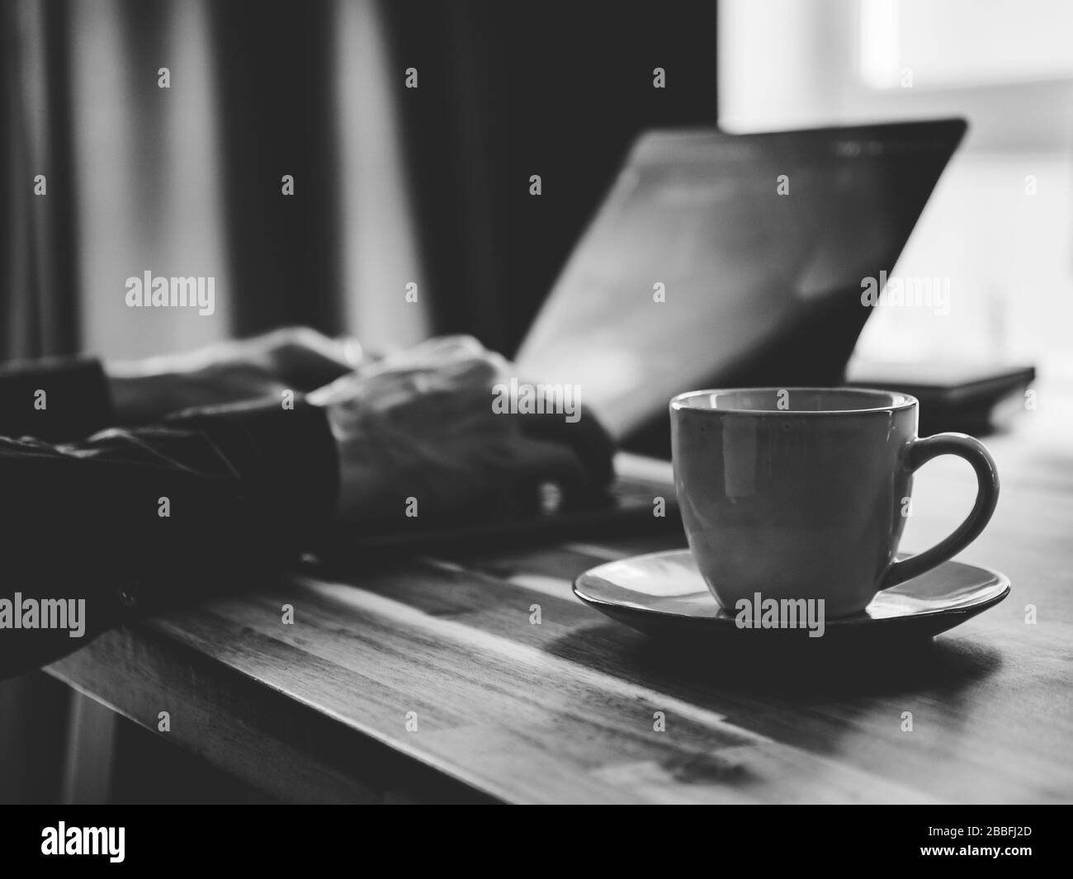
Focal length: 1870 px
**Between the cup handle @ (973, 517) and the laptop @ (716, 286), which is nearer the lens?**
the cup handle

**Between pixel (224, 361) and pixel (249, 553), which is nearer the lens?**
pixel (249, 553)

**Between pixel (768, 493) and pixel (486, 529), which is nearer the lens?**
pixel (768, 493)

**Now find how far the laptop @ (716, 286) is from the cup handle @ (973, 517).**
about 373 millimetres

